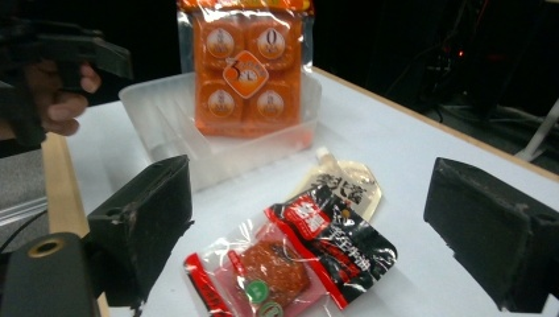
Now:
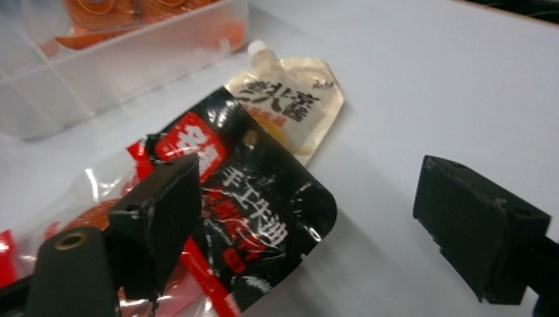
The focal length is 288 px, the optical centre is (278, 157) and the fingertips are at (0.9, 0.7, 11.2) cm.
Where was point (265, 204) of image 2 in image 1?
[355, 249]
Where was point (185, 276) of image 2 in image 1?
[317, 283]
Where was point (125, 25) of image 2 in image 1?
[233, 125]
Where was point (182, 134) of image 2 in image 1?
[299, 206]
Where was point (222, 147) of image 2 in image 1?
[326, 216]
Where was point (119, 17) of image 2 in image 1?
[231, 120]
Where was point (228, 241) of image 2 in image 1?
[339, 266]
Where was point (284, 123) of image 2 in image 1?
[349, 204]
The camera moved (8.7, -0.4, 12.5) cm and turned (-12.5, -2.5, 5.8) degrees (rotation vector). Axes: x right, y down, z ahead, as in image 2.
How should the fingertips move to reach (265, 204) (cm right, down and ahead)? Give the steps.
In image 1: (355, 249)
Lens distortion: small
Without the rotation = (355, 249) rotated by (12.5, 2.5, -5.8) degrees = (371, 176)
Parallax in x = 371 - 265 = 106 px
Pixels from centre = 371 - 278 = 93 px
Depth = (focal length · move right - pixels from centre · move ahead) / parallax = (288 · 8.7 - 93 · 12.5) / 106 = (2505.6 - 1162.5) / 106 = 1343.1 / 106 = 12.7 cm
Right of the camera = (x - centre x) · depth / focal length = (265 - 278) · 12.7 / 288 = -0.6 cm
Down from the camera = (y - centre y) · depth / focal length = (204 - 157) · 12.7 / 288 = 2.1 cm
From the fingertips = (right, down, depth) - fingertips = (-0.6, 2.1, 12.7) - (0.9, 0.7, 11.2) = (-1.5, 1.4, 1.5) cm
Would closing now pinch that exact spot? maybe
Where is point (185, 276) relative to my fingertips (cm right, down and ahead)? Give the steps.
In image 1: (317, 283)
Lens distortion: small
Without the rotation = (317, 283) rotated by (12.5, 2.5, -5.8) degrees = (336, 210)
Parallax in x = 336 - 185 = 151 px
Pixels from centre = 336 - 278 = 58 px
Depth = (focal length · move right - pixels from centre · move ahead) / parallax = (288 · 8.7 - 58 · 12.5) / 151 = (2505.6 - 725) / 151 = 1780.6 / 151 = 11.8 cm
Right of the camera = (x - centre x) · depth / focal length = (185 - 278) · 11.8 / 288 = -3.8 cm
Down from the camera = (y - centre y) · depth / focal length = (276 - 157) · 11.8 / 288 = 4.9 cm
From the fingertips = (right, down, depth) - fingertips = (-3.8, 4.9, 11.8) - (0.9, 0.7, 11.2) = (-4.7, 4.2, 0.6) cm
Would closing now pinch that exact spot? no
